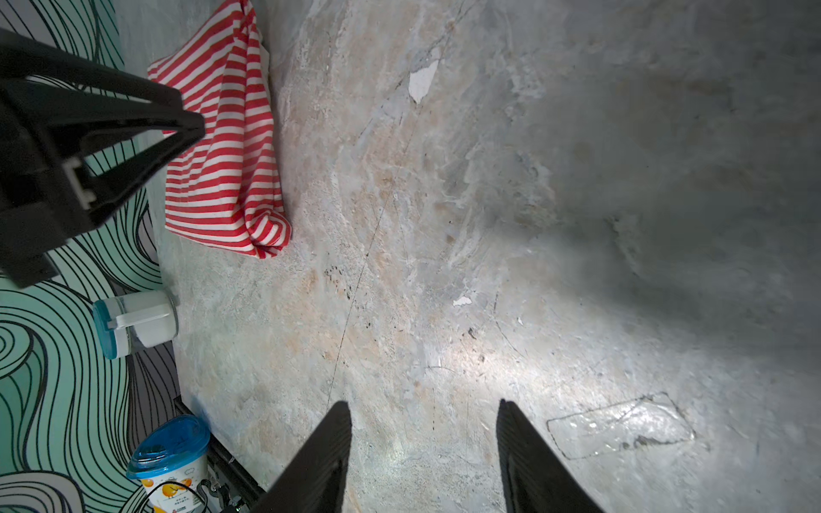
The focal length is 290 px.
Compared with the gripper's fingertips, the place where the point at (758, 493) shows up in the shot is lower.
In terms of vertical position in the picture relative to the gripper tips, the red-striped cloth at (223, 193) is further up.
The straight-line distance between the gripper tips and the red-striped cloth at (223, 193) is 0.22 meters.
